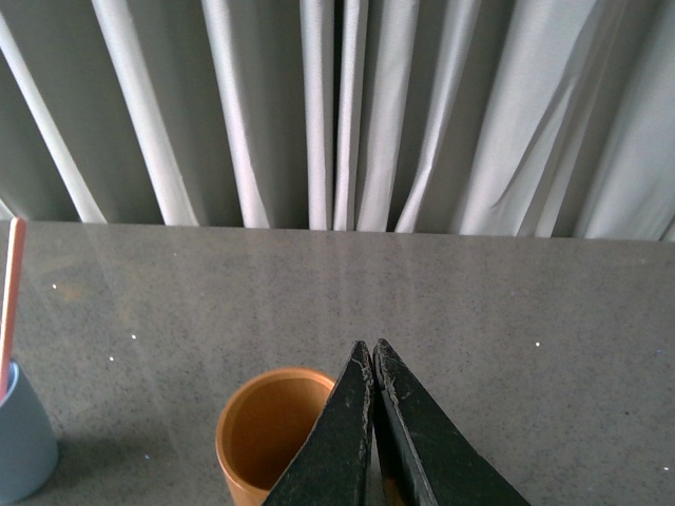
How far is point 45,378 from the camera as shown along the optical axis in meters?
0.422

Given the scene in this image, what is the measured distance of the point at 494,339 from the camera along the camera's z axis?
18.09 inches

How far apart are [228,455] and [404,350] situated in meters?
0.258

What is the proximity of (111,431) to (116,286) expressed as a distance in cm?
21.8

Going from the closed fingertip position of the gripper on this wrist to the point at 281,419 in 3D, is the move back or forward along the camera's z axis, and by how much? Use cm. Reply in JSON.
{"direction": "forward", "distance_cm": 18.2}

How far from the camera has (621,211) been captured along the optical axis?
0.584 meters

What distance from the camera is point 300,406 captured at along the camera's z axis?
0.280 meters

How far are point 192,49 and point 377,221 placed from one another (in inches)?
13.19

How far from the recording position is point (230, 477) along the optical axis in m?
0.214

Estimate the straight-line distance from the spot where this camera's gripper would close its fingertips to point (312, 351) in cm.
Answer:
36.0

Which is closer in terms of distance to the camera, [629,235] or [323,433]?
[323,433]

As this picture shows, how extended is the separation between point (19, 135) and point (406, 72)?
56.3cm

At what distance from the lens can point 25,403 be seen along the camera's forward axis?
0.301 metres

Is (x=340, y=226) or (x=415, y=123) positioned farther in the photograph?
(x=340, y=226)

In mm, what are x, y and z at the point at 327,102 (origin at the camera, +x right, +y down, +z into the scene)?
(-12, -193, 523)

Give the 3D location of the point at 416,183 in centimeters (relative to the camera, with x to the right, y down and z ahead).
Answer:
(10.9, -10.2, 58.5)

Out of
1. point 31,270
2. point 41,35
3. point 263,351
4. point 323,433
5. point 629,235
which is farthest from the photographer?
point 629,235

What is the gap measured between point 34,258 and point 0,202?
0.144 metres

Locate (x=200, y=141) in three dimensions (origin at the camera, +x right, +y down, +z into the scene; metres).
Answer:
(-0.194, -0.165, 0.597)

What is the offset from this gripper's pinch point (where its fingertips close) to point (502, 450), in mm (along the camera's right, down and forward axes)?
(134, 144, 257)

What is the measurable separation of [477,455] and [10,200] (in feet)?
2.636

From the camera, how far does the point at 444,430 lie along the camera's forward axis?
0.070 metres

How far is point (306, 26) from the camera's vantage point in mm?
472

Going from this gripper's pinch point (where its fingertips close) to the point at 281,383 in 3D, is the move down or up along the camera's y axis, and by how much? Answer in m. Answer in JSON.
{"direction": "down", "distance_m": 0.059}

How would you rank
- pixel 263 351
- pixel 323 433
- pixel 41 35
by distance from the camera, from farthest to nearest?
pixel 41 35 > pixel 263 351 > pixel 323 433

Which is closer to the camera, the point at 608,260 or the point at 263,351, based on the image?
the point at 263,351

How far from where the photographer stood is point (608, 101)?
51.8 centimetres
